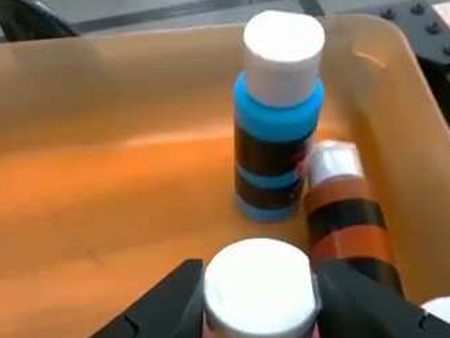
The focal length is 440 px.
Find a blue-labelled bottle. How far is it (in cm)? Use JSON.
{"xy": [278, 113], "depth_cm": 16.1}
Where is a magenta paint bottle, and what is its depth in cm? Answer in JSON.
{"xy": [258, 310], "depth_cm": 9.1}
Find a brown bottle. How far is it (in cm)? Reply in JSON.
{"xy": [344, 218], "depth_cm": 18.9}
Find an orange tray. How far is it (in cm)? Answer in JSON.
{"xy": [51, 210], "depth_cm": 23.5}
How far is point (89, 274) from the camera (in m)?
0.215
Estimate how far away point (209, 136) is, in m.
0.256
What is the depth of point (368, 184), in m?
0.203
